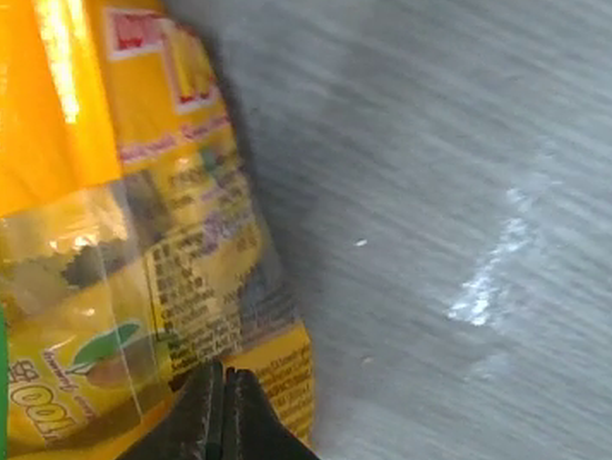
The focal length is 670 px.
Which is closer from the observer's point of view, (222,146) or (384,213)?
(222,146)

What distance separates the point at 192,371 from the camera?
0.130 meters

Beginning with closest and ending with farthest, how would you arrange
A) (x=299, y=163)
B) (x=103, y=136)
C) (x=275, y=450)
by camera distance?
1. (x=275, y=450)
2. (x=103, y=136)
3. (x=299, y=163)

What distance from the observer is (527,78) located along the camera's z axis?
165 millimetres

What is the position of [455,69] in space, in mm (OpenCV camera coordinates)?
(34, -37, 165)

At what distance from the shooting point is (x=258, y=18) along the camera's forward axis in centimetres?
16.5

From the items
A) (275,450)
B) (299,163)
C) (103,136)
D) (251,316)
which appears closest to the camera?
(275,450)

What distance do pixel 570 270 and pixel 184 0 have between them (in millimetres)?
115

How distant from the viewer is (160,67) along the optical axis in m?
0.130

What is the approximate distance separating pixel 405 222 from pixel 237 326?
0.179ft

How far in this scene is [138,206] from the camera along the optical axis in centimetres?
12.2

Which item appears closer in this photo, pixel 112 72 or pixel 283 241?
pixel 112 72

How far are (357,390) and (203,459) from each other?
10.4cm

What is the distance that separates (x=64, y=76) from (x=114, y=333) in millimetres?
46

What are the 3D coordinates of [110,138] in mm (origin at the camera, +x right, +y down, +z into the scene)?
(-34, -16, 117)

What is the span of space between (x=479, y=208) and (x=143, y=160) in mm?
87

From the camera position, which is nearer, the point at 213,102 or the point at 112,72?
the point at 112,72

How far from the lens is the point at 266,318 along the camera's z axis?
0.500ft

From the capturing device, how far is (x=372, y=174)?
17.1cm

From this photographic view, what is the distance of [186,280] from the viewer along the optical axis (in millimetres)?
131

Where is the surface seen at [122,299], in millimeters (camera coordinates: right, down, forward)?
(-34, 13, 121)

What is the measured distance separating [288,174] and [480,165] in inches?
1.83

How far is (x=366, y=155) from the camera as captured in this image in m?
0.170
